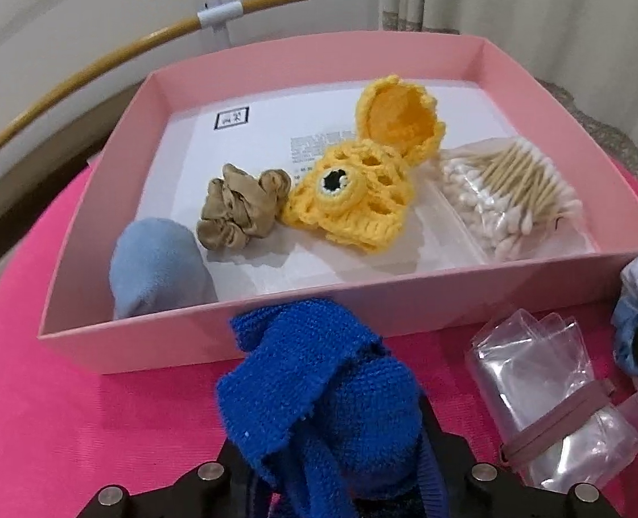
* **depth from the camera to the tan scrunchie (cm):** 18.8
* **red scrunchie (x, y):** Not in this picture.
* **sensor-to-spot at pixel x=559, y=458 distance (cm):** 9.4
